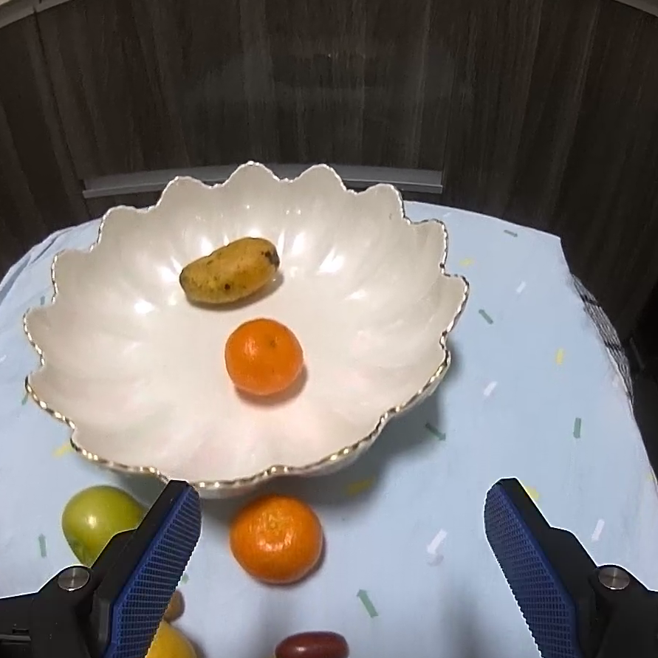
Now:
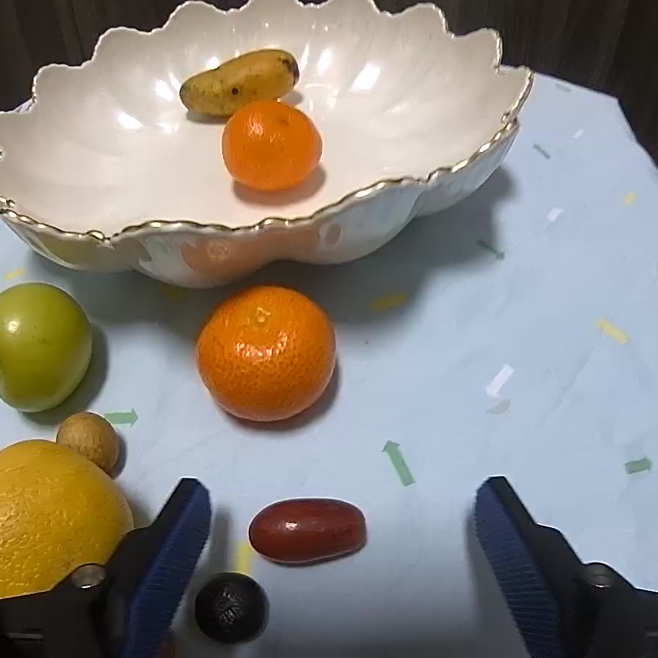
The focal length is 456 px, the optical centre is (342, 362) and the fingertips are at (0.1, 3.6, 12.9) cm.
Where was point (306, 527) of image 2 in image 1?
[310, 649]
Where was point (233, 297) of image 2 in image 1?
[251, 505]
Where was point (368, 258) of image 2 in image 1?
[343, 468]
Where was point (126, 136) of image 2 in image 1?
[141, 320]
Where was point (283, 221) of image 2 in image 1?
[283, 467]
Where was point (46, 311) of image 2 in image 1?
[115, 510]
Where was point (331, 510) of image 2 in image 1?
[325, 638]
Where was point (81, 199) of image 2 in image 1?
[113, 392]
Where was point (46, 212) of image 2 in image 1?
[90, 414]
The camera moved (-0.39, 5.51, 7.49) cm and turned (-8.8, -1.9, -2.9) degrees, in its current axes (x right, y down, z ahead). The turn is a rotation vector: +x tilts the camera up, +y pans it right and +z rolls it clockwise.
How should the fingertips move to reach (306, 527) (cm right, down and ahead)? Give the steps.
In image 1: (310, 649)
Lens distortion: too large to triangulate
Estimated depth ≈ 12.0 cm
Right of the camera ≈ -1.0 cm
Down from the camera ≈ 4.6 cm
From the fingertips = (right, down, depth) - fingertips = (-1.0, 4.6, 12.0) - (0.1, 3.6, 12.9) = (-1.1, 1.0, -0.9) cm
Between the fingers? yes
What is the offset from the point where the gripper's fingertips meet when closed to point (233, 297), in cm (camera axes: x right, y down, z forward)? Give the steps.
In image 1: (251, 505)
Lens distortion: too large to triangulate
Estimated depth ≈ 14.3 cm
Right of the camera = (x - centre x) × depth / focal length = (233 - 342) × 14.3 / 456 = -3.4 cm
Down from the camera = (y - centre y) × depth / focal length = (297 - 362) × 14.3 / 456 = -2.0 cm
From the fingertips = (right, down, depth) - fingertips = (-3.4, -2.0, 14.3) - (0.1, 3.6, 12.9) = (-3.5, -5.6, 1.4) cm
Between the fingers? no
